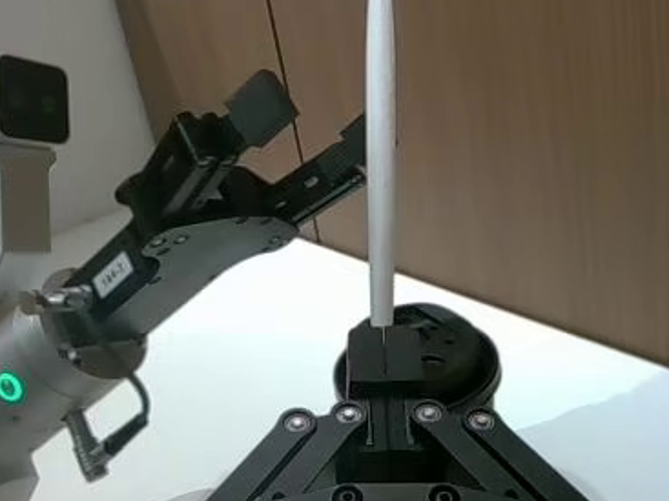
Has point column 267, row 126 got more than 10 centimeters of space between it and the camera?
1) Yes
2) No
1) Yes
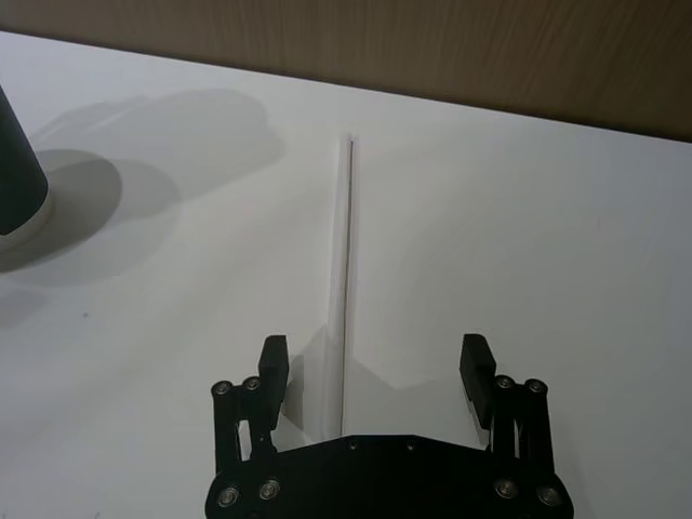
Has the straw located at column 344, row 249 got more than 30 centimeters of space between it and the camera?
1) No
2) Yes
1) No
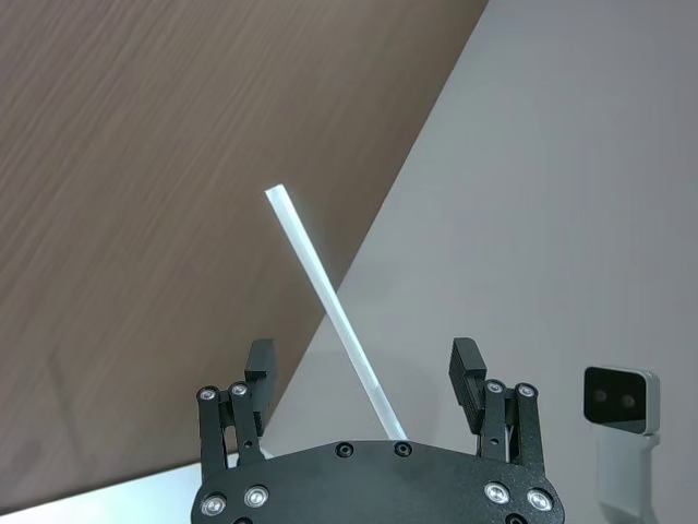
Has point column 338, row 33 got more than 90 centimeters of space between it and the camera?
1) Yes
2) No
2) No
